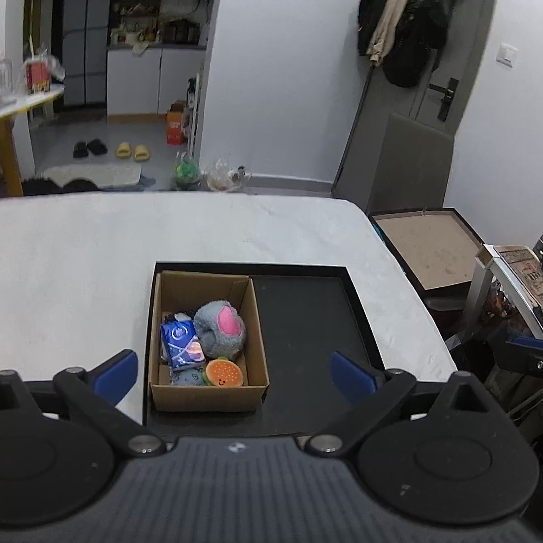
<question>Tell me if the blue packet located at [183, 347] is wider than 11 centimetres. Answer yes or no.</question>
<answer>No</answer>
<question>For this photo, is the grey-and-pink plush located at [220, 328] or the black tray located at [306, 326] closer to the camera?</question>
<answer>grey-and-pink plush</answer>
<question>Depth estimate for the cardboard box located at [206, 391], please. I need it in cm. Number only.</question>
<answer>33.5</answer>
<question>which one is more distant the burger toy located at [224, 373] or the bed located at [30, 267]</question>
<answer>bed</answer>
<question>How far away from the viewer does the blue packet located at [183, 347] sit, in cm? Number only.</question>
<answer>40.8</answer>
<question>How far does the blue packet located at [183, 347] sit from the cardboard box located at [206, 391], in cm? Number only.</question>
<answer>8.8</answer>
